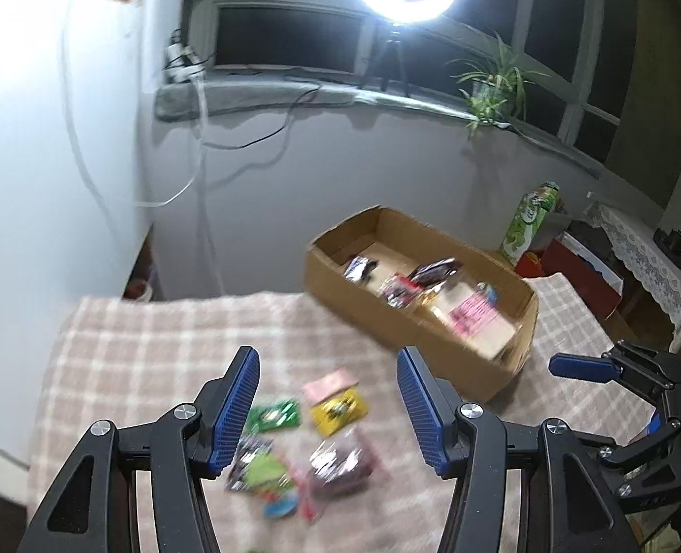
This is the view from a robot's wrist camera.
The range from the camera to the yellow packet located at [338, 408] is 9.7 inches.
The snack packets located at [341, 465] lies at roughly 7.4 inches from the camera.
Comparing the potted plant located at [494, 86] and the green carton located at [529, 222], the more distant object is the green carton.
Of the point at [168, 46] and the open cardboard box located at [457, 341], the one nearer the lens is the open cardboard box located at [457, 341].
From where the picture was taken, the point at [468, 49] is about 45.0 inches away.
